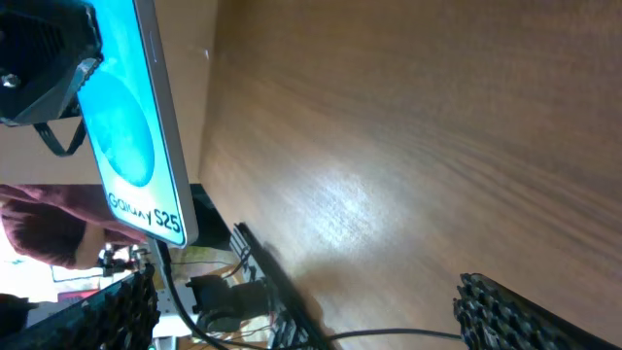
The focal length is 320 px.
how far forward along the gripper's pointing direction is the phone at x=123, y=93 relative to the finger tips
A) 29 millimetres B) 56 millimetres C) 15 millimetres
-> B
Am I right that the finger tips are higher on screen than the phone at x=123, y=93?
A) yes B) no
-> B
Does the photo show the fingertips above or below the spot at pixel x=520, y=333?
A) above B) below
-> A
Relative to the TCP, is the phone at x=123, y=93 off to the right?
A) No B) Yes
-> A
